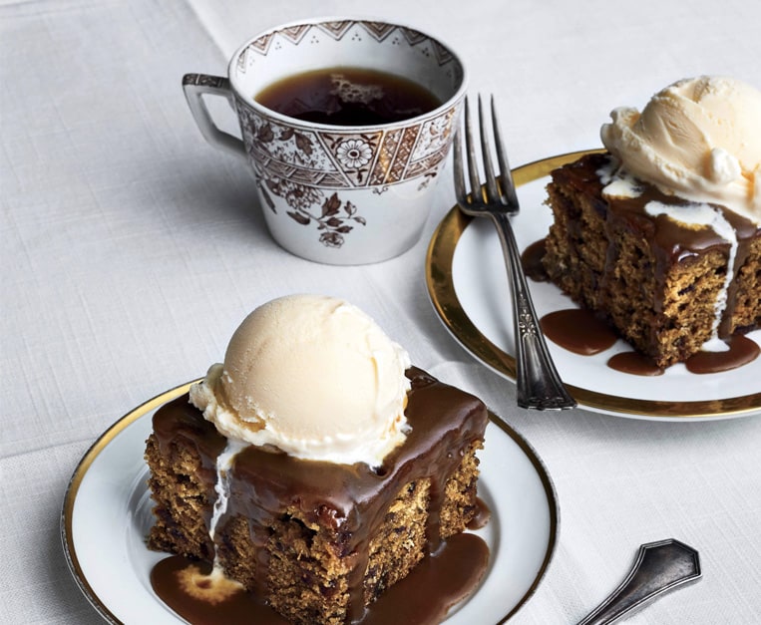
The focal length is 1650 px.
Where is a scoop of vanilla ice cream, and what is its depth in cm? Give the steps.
Pixel: (310, 383)
Endpoints: (210, 369), (406, 395)
Span in pixels = sqrt((406 - 210)^2 + (395 - 369)^2) = 198 px
Real span: about 5.9 cm
Depth = focal length * real span / span in pixels = 1650 * 5.9 / 198 = 49.2 cm
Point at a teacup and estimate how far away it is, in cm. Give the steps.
Pixel: (330, 157)
Endpoints: (256, 36), (418, 239)
Span in pixels = sqrt((418 - 256)^2 + (239 - 36)^2) = 260 px
Real span: about 10.2 cm
Depth = focal length * real span / span in pixels = 1650 * 10.2 / 260 = 64.7 cm
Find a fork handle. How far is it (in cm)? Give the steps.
Pixel: (529, 334)
Endpoints: (499, 212), (547, 408)
Span in pixels = sqrt((547 - 499)^2 + (408 - 212)^2) = 202 px
Real span: about 7.1 cm
Depth = focal length * real span / span in pixels = 1650 * 7.1 / 202 = 58.0 cm
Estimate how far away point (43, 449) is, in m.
0.565
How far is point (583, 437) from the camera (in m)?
0.572
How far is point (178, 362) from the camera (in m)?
0.610
